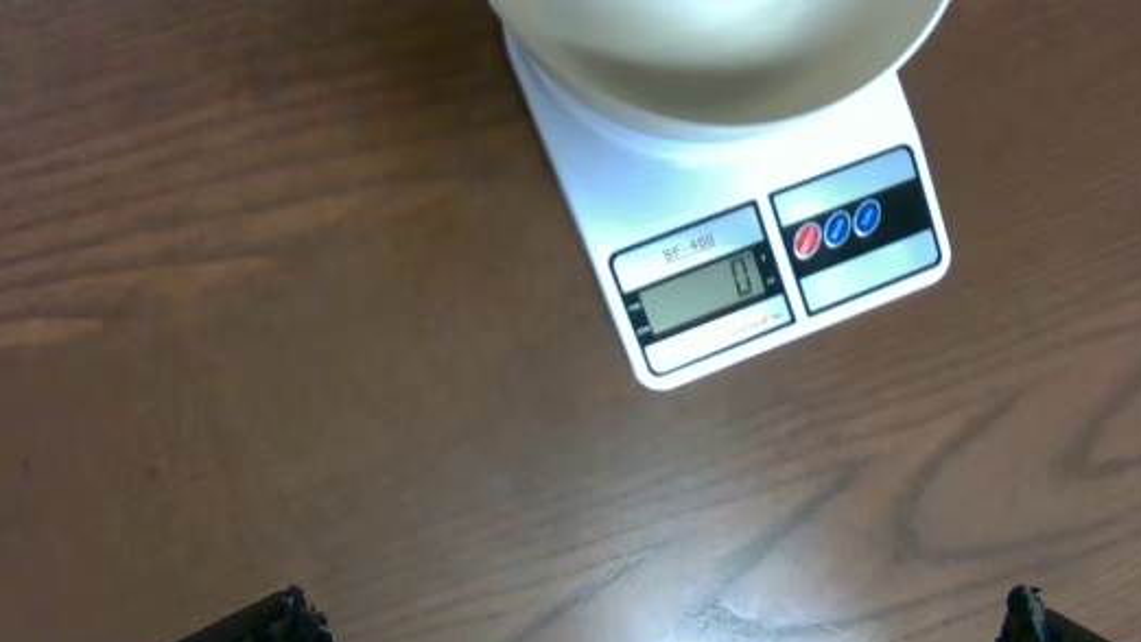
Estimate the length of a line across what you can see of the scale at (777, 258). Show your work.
True size ≈ 15.2 cm
Edges: (574, 218), (902, 90)
Size in pixels = √((902 - 574)² + (218 - 90)²) = 352 px
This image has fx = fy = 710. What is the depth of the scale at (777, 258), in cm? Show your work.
Distance = focal length × true size / size in pixels = 710 × 15.2 / 352 = 30.7 cm
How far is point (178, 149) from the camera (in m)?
0.288
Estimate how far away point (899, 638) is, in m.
0.336
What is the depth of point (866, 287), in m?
0.312
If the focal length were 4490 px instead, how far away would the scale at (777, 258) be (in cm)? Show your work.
Distance = focal length × true size / size in pixels = 4490 × 15.2 / 352 = 193.9 cm
